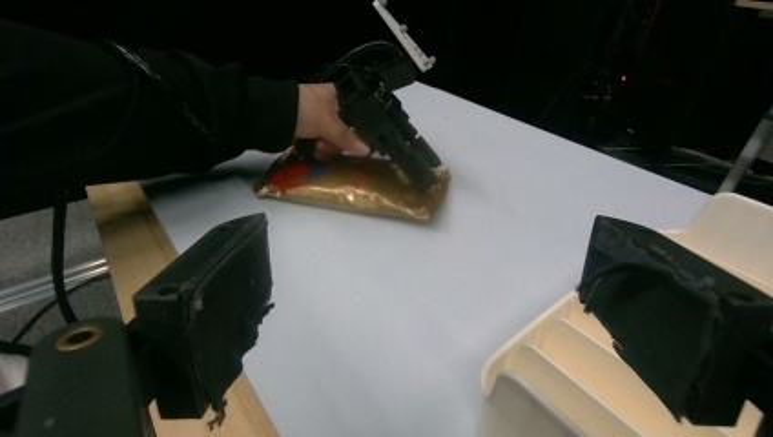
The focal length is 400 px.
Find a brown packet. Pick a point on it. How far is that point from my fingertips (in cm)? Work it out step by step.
Where the fingertips would meet: pixel (417, 241), depth ≈ 11.2 cm
Brown packet: pixel (352, 184), depth ≈ 39.9 cm
Ahead = object depth − fingertip depth = 39.9 − 11.2 = 28.7 cm
Right of the fingertips ≈ -4.2 cm
Down from the fingertips ≈ -4.0 cm
Straight-line distance = √(ahead² + right² + down²) = √(28.7² + (-4.2)² + (-4.0)²) = 29.3 cm
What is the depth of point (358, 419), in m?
0.231
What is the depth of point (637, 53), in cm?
179.7
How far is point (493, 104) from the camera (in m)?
1.611
